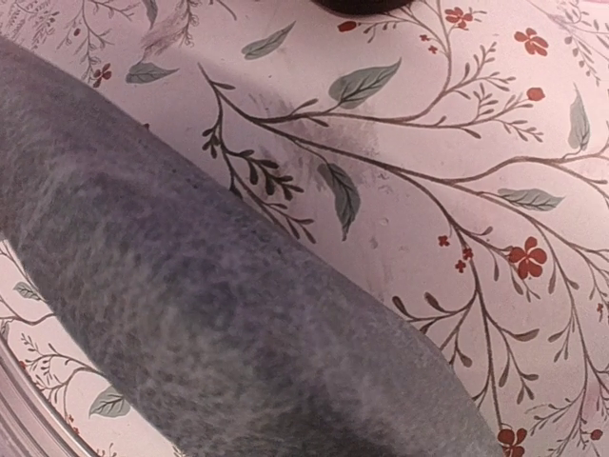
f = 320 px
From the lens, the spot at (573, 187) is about 3.8 inches away.
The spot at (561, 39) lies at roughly 4.0 inches from the camera.
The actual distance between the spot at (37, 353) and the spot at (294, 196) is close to 6.5 inches.
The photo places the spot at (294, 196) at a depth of 4.4 inches.
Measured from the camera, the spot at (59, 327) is 4.9 inches away.
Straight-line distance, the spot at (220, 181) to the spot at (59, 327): 4.4 inches.
